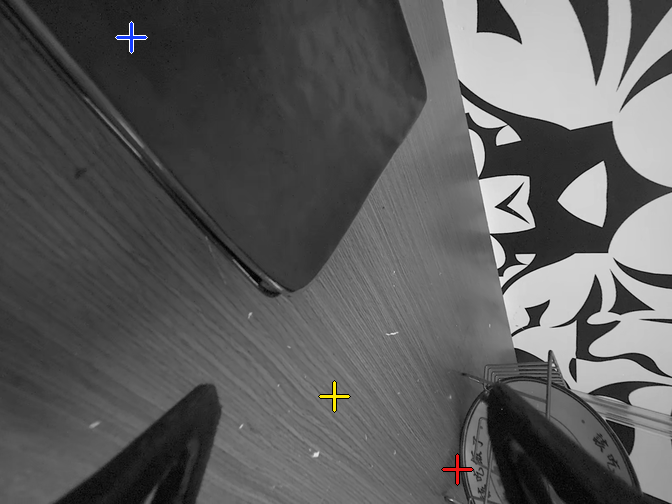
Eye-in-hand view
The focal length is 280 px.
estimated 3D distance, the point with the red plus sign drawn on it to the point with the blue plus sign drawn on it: 547 millimeters
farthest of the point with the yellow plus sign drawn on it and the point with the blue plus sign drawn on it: the point with the yellow plus sign drawn on it
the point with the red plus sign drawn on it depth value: 419 millimeters
